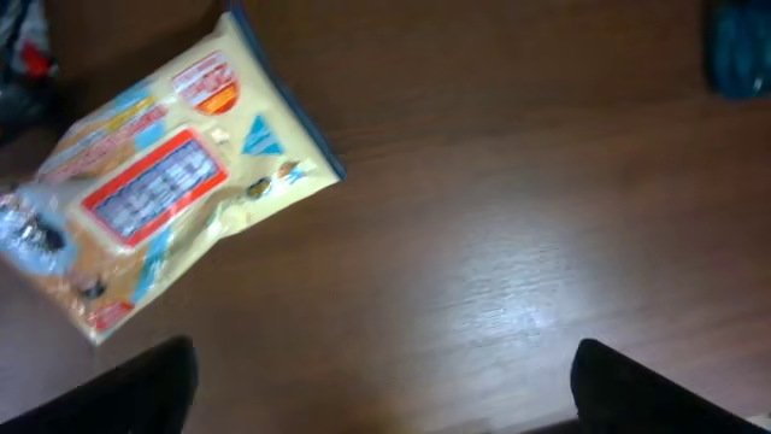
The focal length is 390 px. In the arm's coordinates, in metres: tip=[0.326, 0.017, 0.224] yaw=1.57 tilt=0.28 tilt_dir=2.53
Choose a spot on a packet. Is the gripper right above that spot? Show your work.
Packet: pixel (199, 152)
Spot straight below the gripper: (336, 201)
Error right in the picture ≈ -0.096 m
Error up in the picture ≈ 0.042 m
Picture right, in the arm's axes = (cos(yaw), sin(yaw)) = (cos(1.57), sin(1.57)) = (0.001, 1.000)
Picture up, in the arm's axes = (-sin(yaw), cos(yaw)) = (-1.000, 0.001)
Move = error right × picture right + error up × picture up = -0.096 × (0.001, 1.000) + 0.042 × (-1.000, 0.001) = (-0.042, -0.096) m
Target = tip + move = (0.326, 0.017) + (-0.042, -0.096) = (0.284, -0.079) m
Length of the move = √((-0.042)² + (-0.096)²) = 0.105 m
Lined up (within 0.02 m)? 0.105 ≥ 0.02, so no
